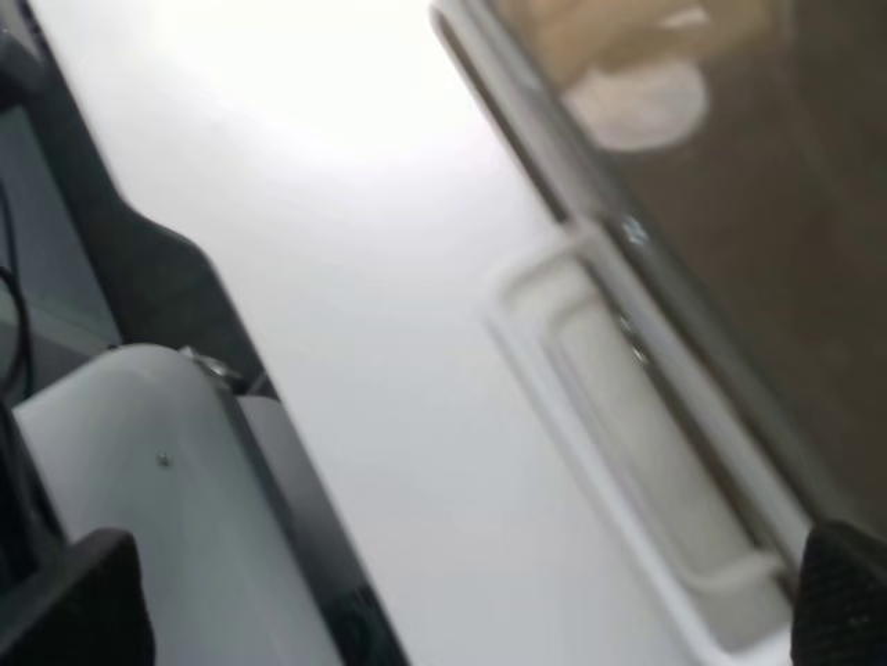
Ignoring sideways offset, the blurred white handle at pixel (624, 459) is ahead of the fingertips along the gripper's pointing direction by 18.4 centimetres.
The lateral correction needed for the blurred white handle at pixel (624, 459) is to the right.
